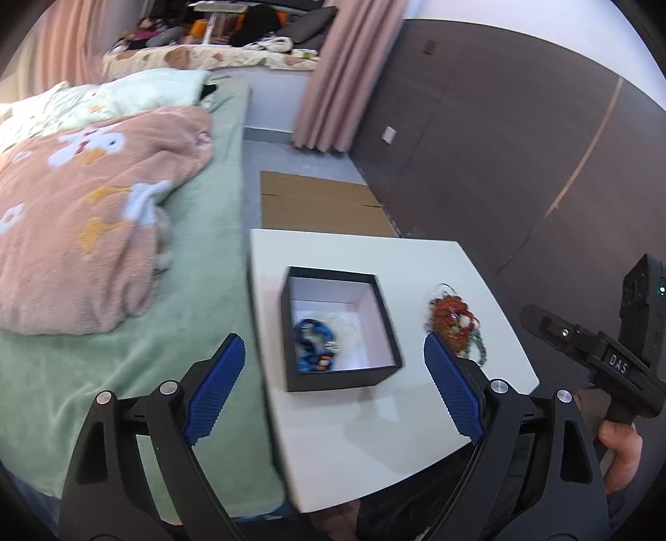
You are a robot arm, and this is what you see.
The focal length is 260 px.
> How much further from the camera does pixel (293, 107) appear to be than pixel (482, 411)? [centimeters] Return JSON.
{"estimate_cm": 144.0}
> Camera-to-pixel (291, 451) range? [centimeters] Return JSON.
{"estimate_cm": 19.0}
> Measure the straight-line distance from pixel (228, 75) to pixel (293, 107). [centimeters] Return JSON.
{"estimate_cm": 52.0}
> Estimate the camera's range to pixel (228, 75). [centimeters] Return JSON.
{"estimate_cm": 113.5}
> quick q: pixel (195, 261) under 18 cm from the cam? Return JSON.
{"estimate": false}
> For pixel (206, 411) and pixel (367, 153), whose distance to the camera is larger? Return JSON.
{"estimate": "pixel (367, 153)"}
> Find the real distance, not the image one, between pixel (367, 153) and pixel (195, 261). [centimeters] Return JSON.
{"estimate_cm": 156.1}
